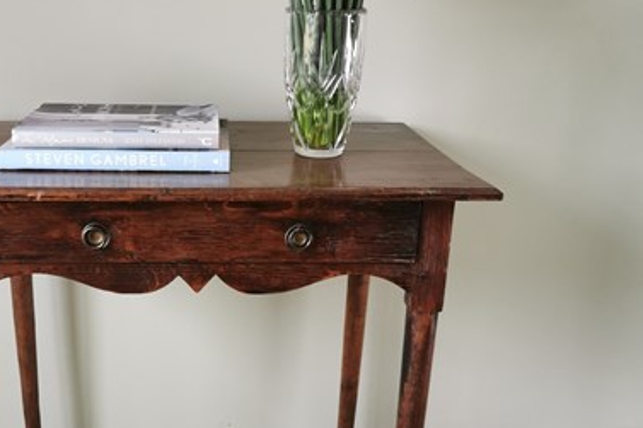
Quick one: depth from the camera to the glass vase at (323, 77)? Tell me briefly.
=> 1.79 meters or so.
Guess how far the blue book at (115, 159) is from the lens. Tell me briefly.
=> 1.71 meters, roughly.
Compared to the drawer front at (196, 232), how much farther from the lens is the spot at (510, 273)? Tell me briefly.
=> 0.50 meters.
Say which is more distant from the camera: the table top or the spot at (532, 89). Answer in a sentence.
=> The spot at (532, 89) is the farther one.
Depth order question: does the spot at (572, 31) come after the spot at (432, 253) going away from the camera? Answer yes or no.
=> yes
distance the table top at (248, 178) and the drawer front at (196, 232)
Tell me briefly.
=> approx 0.10 meters
